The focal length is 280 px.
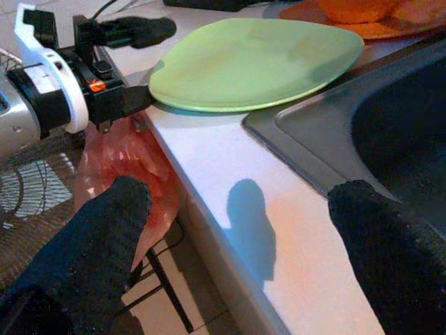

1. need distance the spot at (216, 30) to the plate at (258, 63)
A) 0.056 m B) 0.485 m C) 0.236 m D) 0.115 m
D
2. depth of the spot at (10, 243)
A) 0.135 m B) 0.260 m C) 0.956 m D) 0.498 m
D
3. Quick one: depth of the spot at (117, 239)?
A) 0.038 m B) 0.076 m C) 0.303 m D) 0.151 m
B
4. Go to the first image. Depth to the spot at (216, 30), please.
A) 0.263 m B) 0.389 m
B
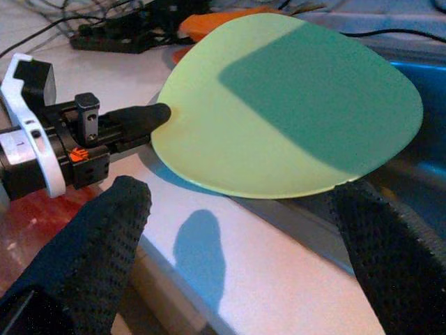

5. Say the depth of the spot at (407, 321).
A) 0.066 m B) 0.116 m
A
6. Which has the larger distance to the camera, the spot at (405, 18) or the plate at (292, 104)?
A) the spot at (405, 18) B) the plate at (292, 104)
A
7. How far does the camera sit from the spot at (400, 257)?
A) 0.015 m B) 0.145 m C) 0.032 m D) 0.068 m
D
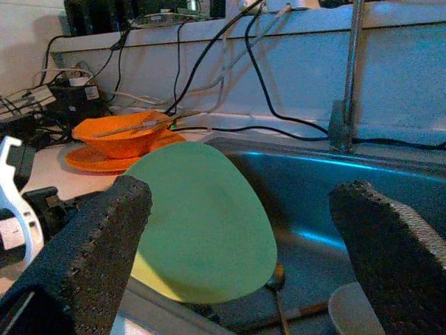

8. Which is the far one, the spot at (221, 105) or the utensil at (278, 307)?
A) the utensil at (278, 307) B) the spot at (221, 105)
B
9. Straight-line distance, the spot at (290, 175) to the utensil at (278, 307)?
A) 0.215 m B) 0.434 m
A
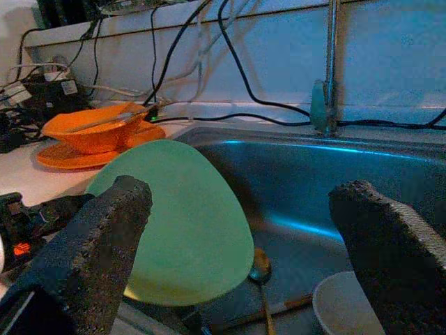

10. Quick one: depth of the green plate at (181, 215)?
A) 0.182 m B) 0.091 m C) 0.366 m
C
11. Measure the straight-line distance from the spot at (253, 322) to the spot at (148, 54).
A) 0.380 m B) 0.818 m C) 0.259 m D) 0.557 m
D
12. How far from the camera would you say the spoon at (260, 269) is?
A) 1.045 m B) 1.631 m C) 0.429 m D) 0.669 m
C
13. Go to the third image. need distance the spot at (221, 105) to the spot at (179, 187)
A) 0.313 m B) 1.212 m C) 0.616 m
A
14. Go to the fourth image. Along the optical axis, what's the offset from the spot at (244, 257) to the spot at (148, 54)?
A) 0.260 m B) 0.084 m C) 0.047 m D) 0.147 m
A
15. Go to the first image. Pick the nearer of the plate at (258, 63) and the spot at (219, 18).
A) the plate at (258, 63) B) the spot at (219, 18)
A
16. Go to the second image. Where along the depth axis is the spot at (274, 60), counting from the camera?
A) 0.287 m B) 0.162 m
A
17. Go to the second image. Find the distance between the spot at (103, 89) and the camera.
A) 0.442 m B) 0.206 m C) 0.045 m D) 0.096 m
A
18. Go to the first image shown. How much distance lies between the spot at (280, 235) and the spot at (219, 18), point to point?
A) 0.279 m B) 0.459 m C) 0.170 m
B
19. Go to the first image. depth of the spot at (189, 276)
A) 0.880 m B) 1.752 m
A
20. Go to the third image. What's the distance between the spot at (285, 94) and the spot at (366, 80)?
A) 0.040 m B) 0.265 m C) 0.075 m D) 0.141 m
D
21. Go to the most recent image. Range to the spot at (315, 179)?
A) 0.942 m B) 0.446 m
B
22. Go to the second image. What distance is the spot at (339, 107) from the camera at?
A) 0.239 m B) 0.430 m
A
